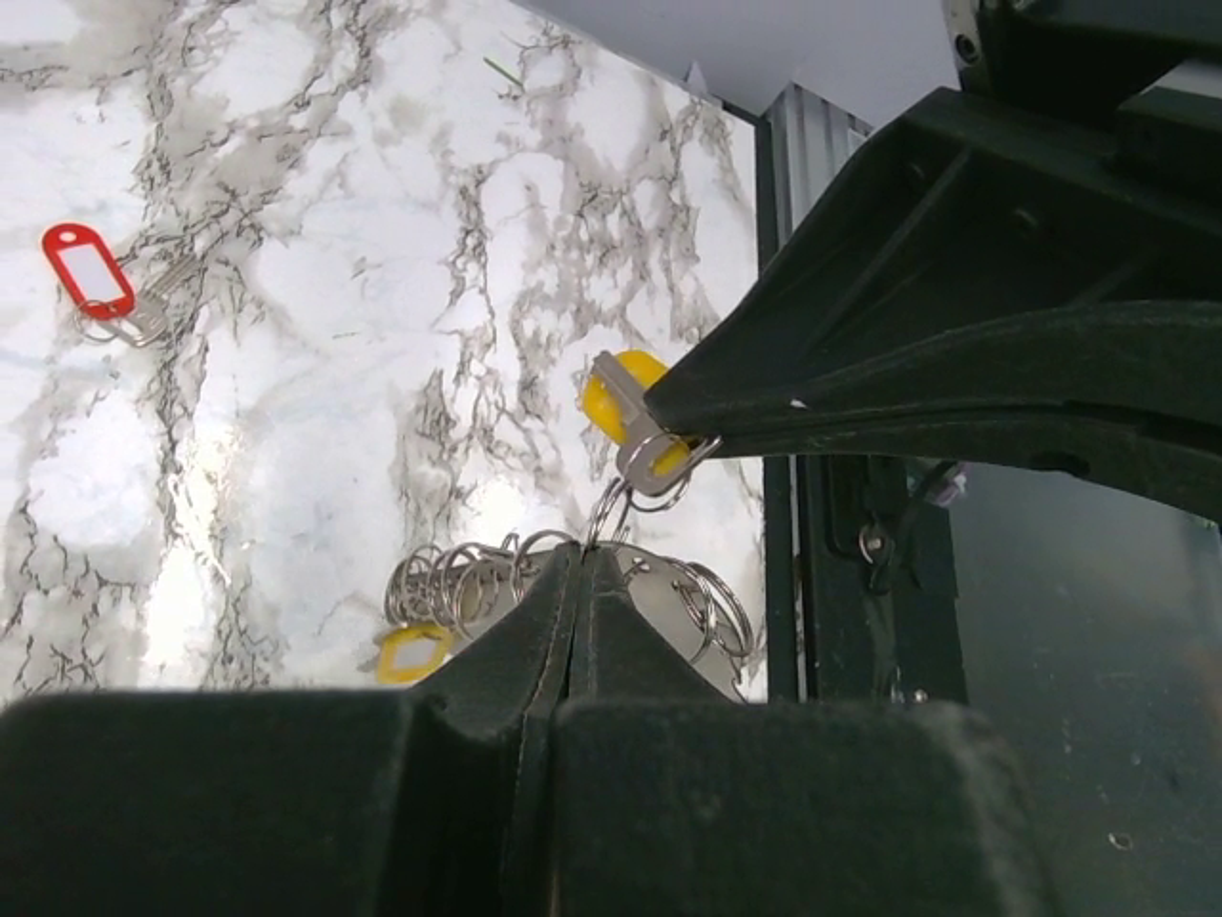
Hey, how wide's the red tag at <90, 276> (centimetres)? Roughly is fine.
2 centimeters

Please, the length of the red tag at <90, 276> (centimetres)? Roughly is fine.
5 centimeters

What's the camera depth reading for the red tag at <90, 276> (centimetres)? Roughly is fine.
32 centimeters

